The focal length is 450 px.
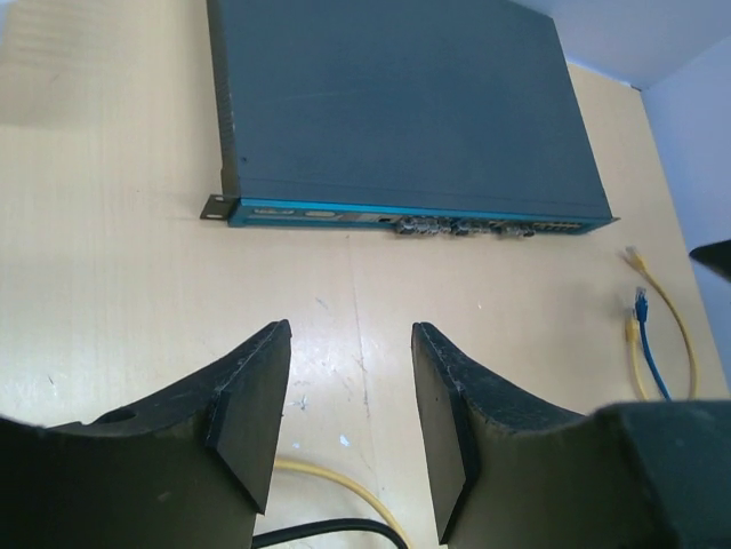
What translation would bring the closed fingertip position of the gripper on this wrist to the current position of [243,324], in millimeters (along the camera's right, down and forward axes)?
(-85, 15, 176)

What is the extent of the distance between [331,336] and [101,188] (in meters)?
0.195

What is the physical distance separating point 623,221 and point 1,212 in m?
0.676

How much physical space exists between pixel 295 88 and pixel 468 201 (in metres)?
0.181

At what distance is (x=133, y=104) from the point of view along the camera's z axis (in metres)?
0.327

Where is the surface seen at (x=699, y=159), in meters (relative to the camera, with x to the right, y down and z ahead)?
(0.523, -0.192, 0.699)

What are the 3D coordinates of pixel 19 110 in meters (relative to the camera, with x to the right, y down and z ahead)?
(-0.229, -0.112, 0.290)

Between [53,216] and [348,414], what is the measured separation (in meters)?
0.245

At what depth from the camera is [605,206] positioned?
523 mm

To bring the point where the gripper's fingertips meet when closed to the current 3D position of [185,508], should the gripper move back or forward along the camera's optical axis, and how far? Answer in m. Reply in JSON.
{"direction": "back", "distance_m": 0.082}

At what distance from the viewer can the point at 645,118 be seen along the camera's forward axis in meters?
0.741

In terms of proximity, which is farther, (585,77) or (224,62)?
(585,77)

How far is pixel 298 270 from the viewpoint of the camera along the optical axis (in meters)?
0.359

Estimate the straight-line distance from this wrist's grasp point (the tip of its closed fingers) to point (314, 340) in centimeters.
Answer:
20.6

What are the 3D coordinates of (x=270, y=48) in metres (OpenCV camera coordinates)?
(-0.078, -0.183, 0.350)

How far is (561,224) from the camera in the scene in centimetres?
49.9

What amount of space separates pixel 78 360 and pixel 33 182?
119mm

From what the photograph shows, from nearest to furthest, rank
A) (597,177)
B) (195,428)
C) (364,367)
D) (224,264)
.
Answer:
(195,428)
(224,264)
(364,367)
(597,177)

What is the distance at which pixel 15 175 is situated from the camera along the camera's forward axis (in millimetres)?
279

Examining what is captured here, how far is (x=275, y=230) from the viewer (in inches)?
14.10

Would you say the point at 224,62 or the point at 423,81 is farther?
the point at 423,81

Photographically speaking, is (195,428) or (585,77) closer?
(195,428)

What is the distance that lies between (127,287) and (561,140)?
472mm

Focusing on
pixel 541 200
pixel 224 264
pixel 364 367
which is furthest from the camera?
pixel 541 200

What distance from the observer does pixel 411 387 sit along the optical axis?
1.253 feet

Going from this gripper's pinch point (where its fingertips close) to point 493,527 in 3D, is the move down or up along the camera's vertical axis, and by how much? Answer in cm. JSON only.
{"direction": "down", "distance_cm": 2.0}

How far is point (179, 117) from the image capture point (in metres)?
0.342
